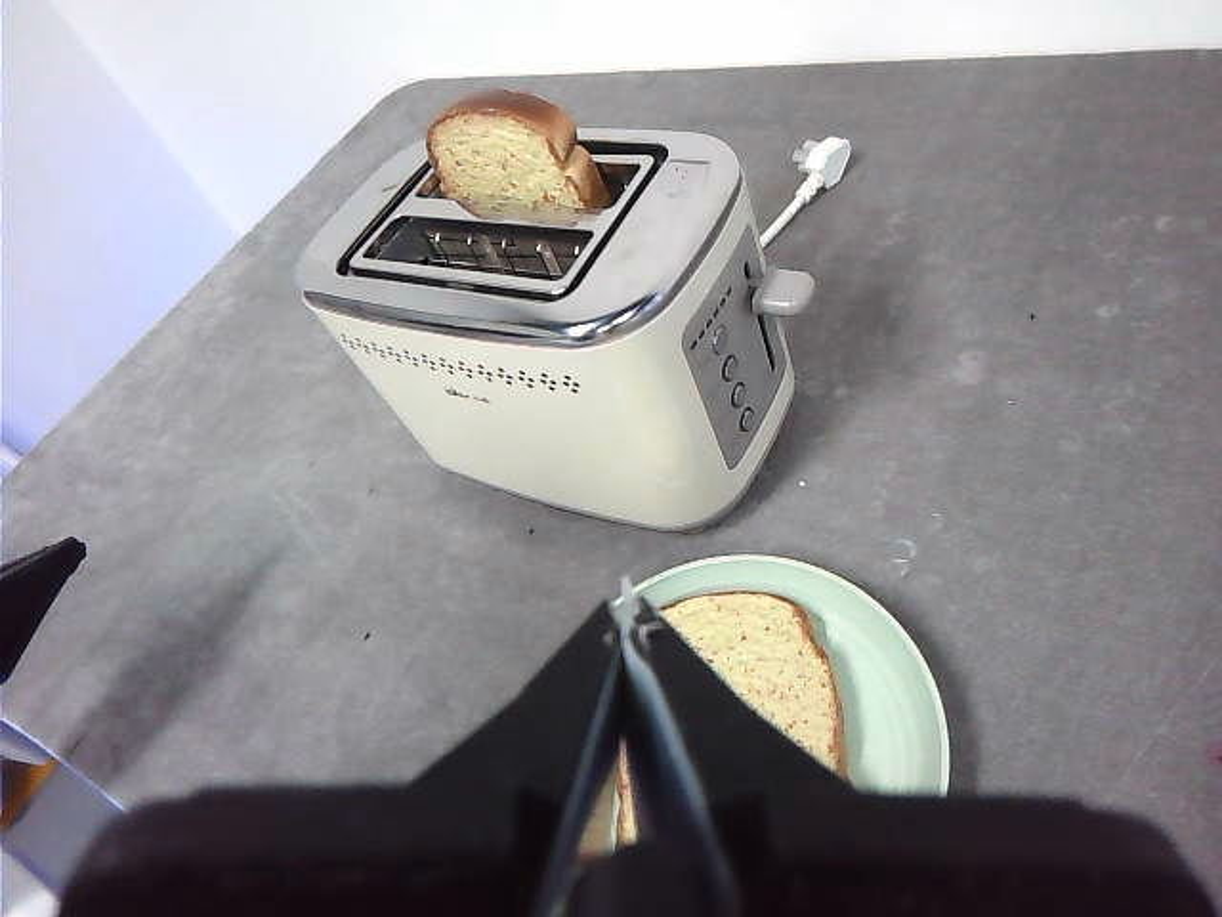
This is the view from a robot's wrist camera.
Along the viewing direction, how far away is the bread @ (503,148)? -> About 45.7 centimetres from the camera.
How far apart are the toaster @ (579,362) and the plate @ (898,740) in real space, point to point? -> roughly 23.1 centimetres
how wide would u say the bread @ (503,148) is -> Somewhere near 5.9 centimetres.
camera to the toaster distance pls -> It's 39.8 centimetres away.
